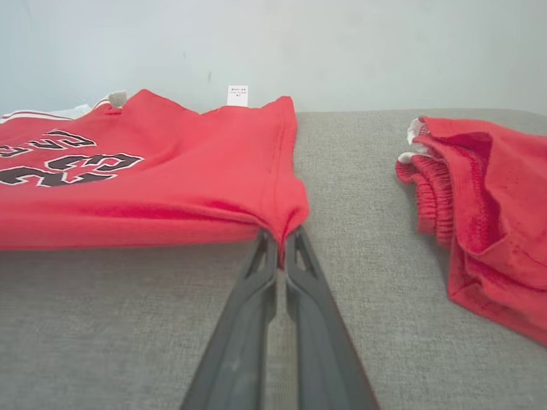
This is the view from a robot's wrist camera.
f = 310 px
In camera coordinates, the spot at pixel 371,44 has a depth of 44 cm.
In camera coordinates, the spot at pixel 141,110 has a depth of 35 cm.
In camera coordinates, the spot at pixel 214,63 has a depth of 50 cm.
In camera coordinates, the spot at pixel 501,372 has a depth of 13 cm.
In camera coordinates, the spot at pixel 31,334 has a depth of 17 cm.
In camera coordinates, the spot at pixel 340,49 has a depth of 45 cm.
